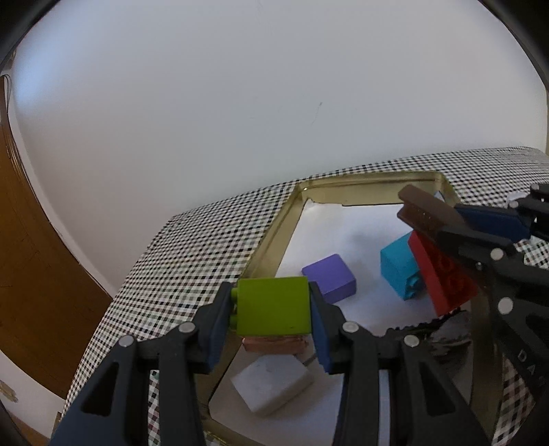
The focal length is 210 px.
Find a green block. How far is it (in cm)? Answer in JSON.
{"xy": [273, 306], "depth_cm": 10.0}
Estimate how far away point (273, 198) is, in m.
0.36
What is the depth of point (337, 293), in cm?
15.2
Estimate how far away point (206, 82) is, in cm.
31.5
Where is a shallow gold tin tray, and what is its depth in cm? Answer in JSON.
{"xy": [274, 237], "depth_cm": 21.3}
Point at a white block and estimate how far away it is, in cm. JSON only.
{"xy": [273, 385], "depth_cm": 11.4}
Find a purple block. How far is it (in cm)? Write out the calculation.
Pixel: (329, 279)
Opposite edges: (318, 260), (344, 299)
Size in pixels = √((344 − 318)² + (299 − 260)²) = 47 px
Actual size ≈ 3.8 cm
Distance = focal length × actual size / size in pixels = 210 × 3.8 / 47 = 17.0 cm
